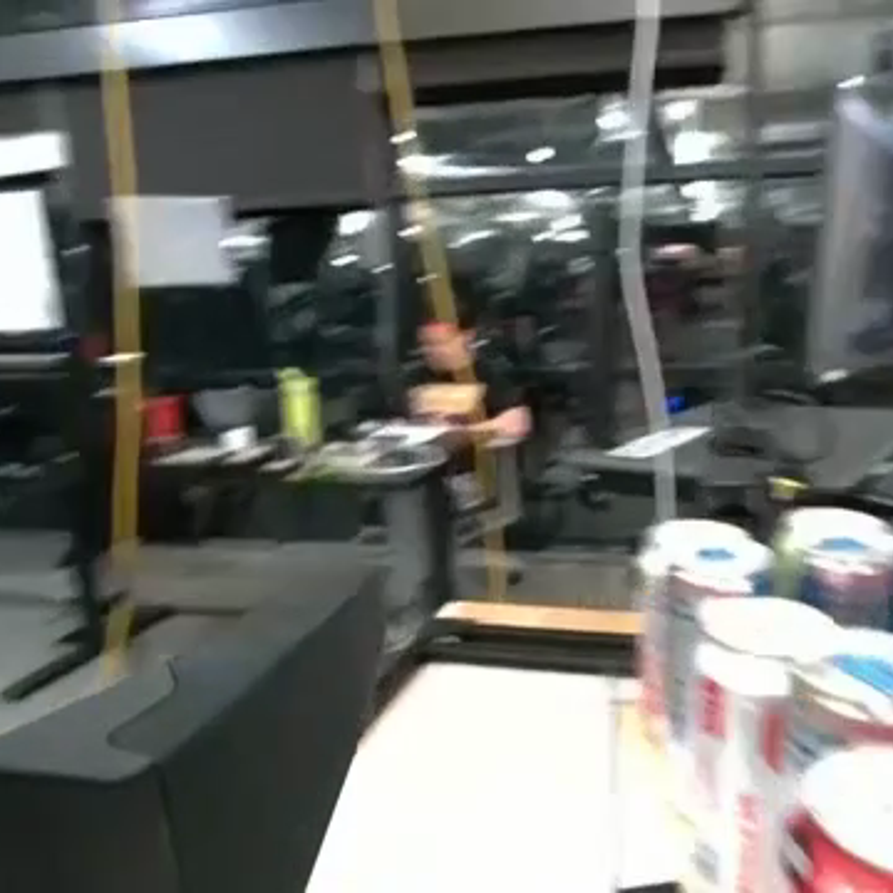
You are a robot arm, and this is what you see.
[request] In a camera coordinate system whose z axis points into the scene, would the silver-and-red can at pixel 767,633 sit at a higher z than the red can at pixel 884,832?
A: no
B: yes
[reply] B
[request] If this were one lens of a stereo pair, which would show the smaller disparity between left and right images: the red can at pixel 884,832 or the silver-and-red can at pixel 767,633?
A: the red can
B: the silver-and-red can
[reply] B
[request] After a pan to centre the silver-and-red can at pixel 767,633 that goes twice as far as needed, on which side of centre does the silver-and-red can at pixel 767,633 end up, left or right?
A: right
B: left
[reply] B
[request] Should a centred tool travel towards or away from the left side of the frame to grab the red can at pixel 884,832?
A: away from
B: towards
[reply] A
